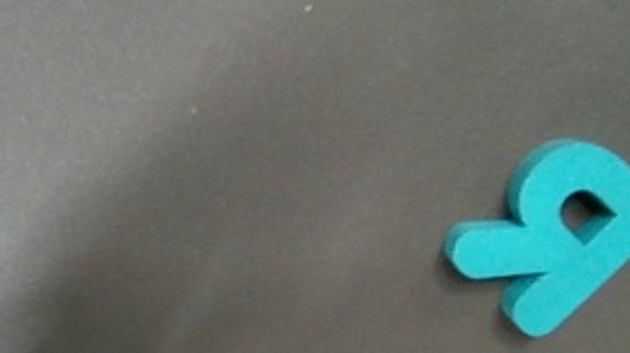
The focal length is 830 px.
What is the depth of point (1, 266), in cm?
16.0
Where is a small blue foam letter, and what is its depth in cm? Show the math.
Position in the image: (558, 264)
Endpoints: (507, 278), (624, 164)
Span in the image = √((624 − 507)² + (278 − 164)²) = 163 px
Actual span ≈ 2.9 cm
Depth = focal length × actual span ÷ span in the image = 830 × 2.9 ÷ 163 = 14.8 cm
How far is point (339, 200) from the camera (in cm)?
15.6
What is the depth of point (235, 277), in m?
0.159
